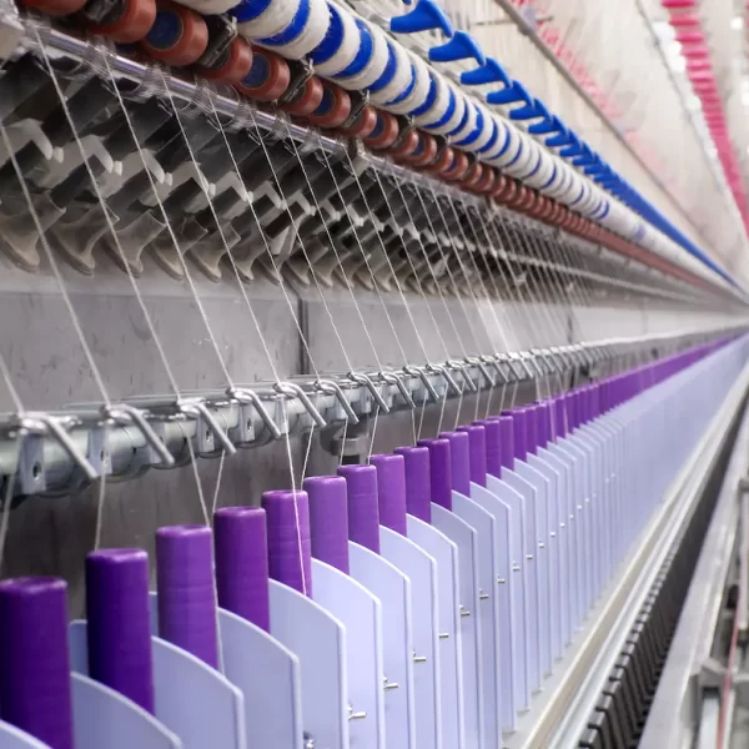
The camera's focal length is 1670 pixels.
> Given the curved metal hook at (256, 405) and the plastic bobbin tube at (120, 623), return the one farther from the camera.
the curved metal hook
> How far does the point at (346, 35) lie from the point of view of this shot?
100.7 centimetres
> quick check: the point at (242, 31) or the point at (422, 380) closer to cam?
the point at (242, 31)
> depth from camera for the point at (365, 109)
117.4 centimetres
